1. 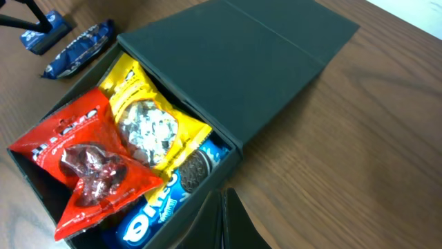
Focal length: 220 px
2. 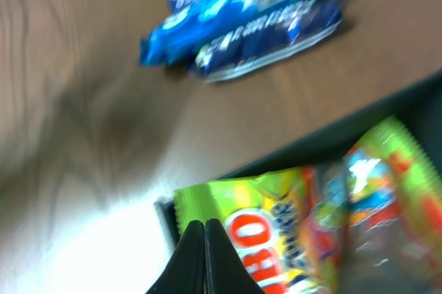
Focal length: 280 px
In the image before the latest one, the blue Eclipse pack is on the left.
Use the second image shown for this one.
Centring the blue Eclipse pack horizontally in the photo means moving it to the left.
